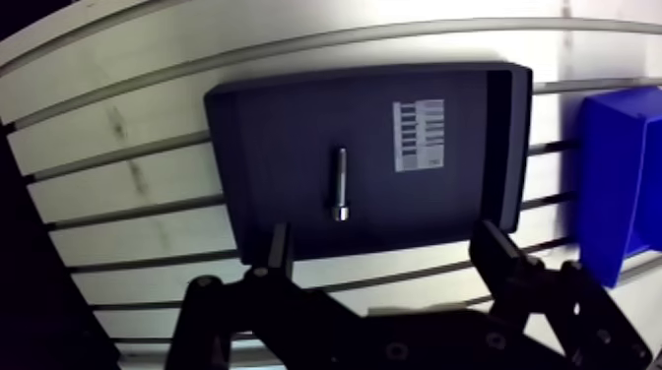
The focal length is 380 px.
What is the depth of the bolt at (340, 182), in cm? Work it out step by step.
Actual size ≈ 5.1 cm
Opposite edges: (340, 148), (340, 220)
Size in pixels = 220 − 148 = 72 px
Depth = focal length × actual size ÷ size in pixels = 380 × 5.1 ÷ 72 = 26.9 cm
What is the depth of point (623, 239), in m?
0.220
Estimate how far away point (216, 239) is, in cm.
29.3
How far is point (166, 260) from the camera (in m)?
0.309
